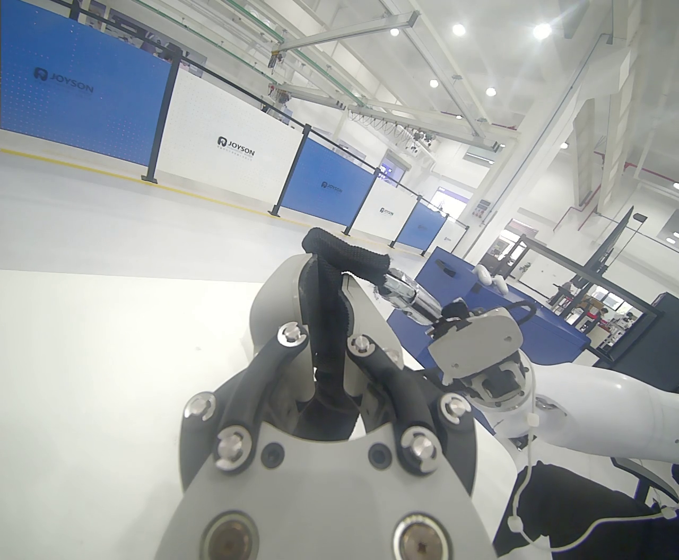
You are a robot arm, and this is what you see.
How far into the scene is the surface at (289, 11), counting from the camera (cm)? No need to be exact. 460
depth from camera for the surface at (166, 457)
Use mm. 243
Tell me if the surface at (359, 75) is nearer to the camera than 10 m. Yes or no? yes
